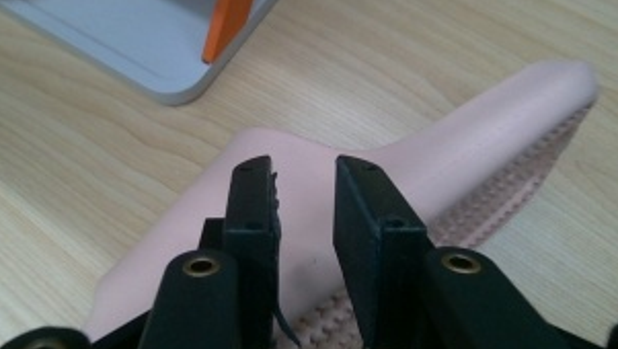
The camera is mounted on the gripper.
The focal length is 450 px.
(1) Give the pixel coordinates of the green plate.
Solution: This image doesn't seem to have a green plate in it.
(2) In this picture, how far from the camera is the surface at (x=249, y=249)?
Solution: Approximately 7.4 cm.
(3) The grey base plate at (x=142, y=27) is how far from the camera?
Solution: Approximately 25.8 cm.
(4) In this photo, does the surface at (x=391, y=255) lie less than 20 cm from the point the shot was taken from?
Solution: Yes.
